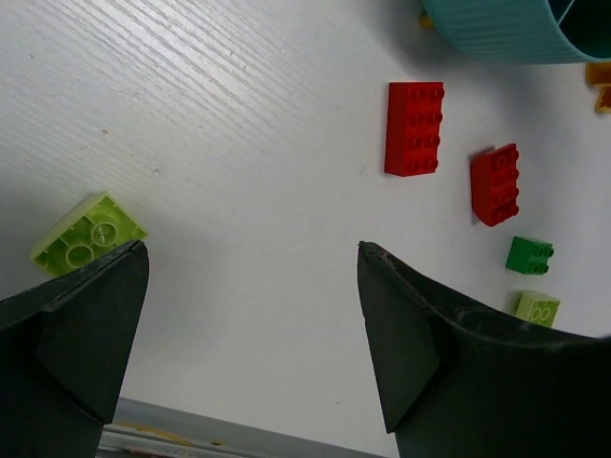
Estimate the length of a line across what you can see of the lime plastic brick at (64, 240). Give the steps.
True span: about 4.7 cm
Edge pixels: (31, 256), (125, 213)
Apparent span = sqrt((125 - 31)^2 + (256 - 213)^2) = 103 px
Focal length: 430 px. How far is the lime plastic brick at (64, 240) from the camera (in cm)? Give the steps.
Distance = focal length * true span / apparent span = 430 * 4.7 / 103 = 19.6 cm
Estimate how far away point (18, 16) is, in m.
0.192
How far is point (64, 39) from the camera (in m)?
0.202
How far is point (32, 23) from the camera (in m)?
0.195
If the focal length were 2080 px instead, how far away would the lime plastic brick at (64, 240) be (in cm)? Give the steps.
Distance = focal length * true span / apparent span = 2080 * 4.7 / 103 = 94.9 cm
